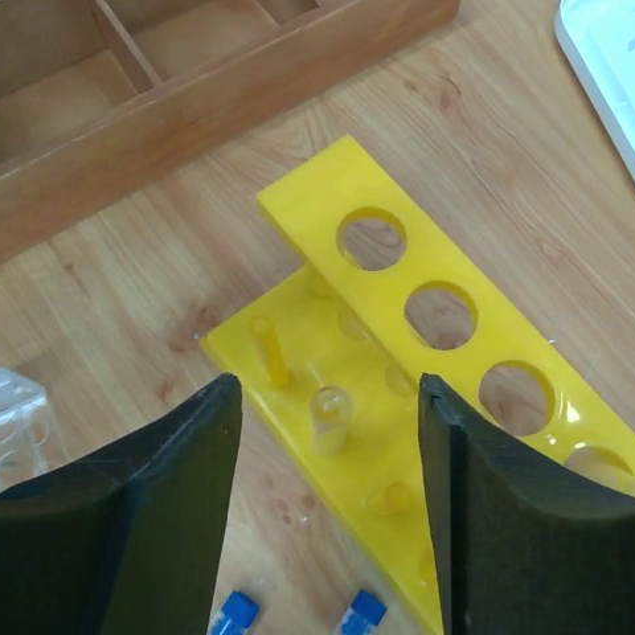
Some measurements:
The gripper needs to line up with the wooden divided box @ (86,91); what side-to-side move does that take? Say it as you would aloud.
left thirteen centimetres
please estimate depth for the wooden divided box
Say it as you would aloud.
twenty-nine centimetres
